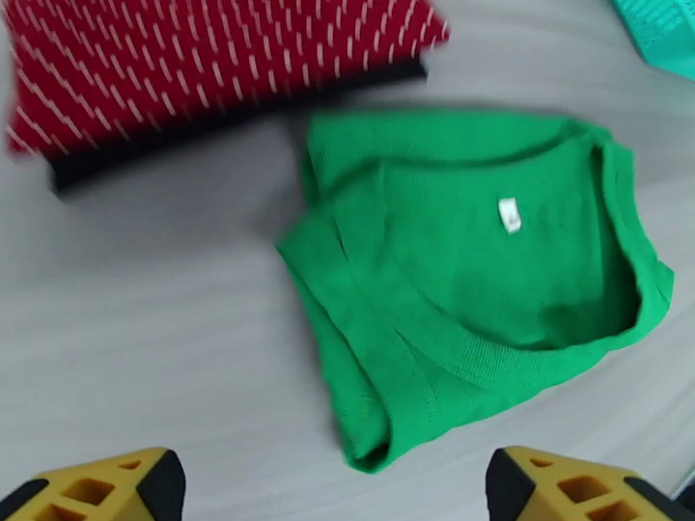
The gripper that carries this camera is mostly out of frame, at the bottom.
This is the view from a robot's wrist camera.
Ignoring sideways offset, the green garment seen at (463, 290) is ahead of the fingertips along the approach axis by 13.7 cm.
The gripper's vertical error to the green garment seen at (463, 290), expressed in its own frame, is 2.1 cm down.
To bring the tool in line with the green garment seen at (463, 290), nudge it right.
